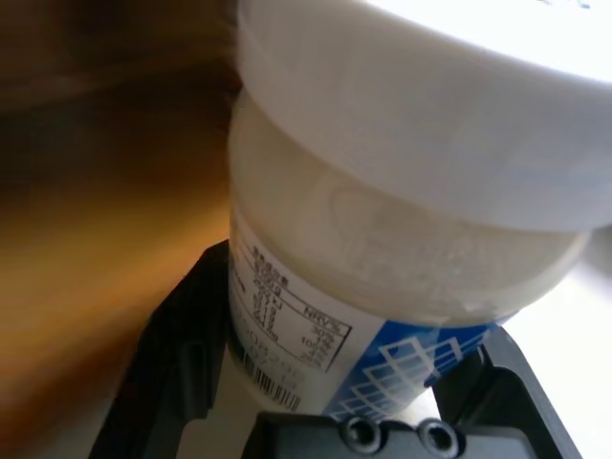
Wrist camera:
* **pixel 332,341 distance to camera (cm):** 6.1
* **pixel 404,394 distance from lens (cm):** 7.1
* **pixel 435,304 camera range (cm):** 5.4
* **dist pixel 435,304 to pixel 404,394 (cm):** 2.7
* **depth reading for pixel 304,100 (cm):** 5.0
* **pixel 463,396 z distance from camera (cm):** 7.6
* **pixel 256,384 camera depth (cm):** 8.0
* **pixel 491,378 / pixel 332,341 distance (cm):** 3.3
